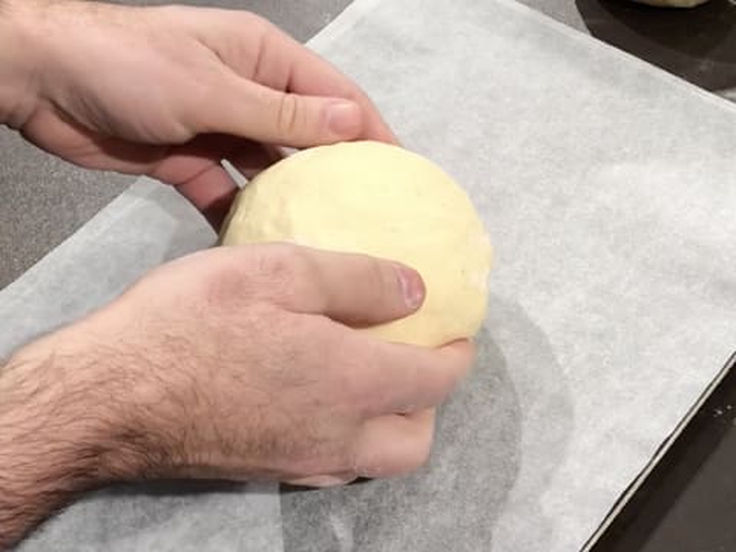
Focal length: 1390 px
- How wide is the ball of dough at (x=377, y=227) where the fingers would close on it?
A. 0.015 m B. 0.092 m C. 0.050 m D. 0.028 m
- B. 0.092 m
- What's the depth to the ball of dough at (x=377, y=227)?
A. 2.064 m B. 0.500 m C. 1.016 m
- B. 0.500 m
